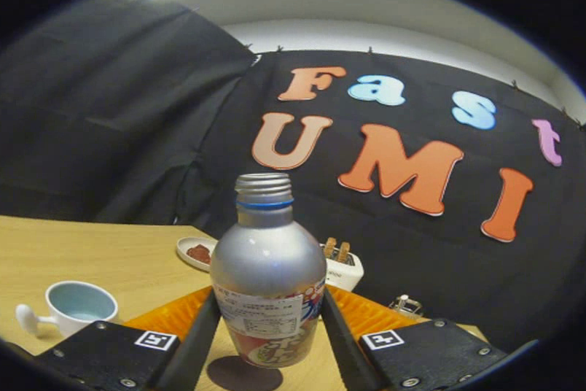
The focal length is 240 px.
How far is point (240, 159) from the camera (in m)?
0.962
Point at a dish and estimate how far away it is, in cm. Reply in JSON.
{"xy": [188, 242], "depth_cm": 64.2}
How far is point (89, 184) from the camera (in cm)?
61.9
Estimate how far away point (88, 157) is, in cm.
58.0
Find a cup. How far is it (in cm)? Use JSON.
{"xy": [81, 303], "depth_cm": 17.8}
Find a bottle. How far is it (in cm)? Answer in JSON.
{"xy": [269, 260], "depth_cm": 10.5}
